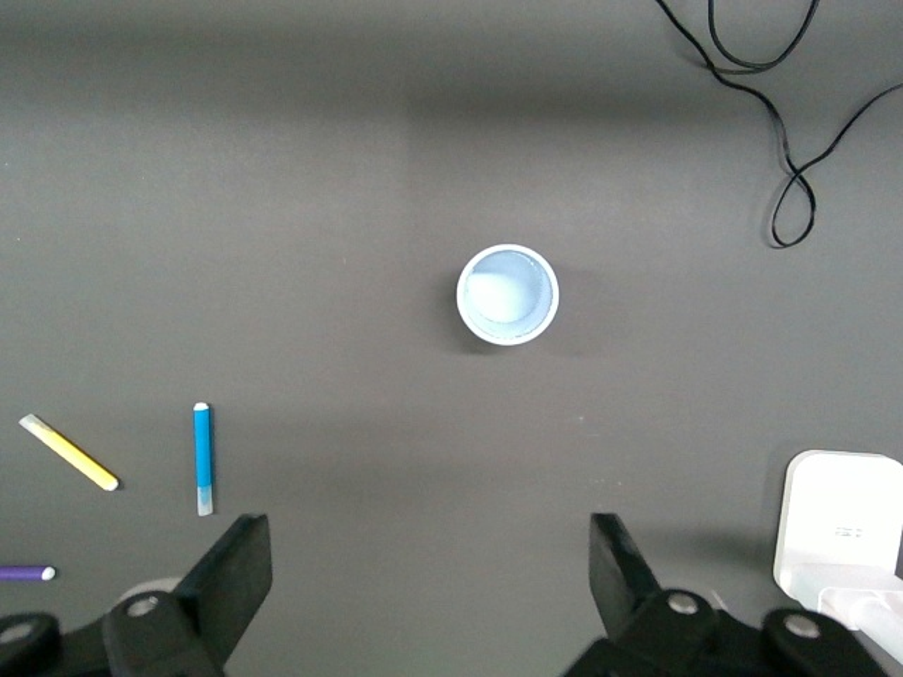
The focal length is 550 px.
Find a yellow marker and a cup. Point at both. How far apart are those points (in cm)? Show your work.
Yellow marker: pixel (33, 423), depth ≈ 63.0 cm
Cup: pixel (505, 285), depth ≈ 57.5 cm
Gap across the image ≈ 56.7 cm
Depth gap = 63.0 - 57.5 = 5.5 cm
Straight-line distance = sqrt(gap across the image^2 + depth gap^2) = sqrt(56.7^2 + 5.5^2) = 57.0 cm
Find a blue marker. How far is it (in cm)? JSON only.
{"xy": [202, 409], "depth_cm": 61.5}
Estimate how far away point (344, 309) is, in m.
0.60
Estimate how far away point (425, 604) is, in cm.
63.9
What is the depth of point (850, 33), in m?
0.53
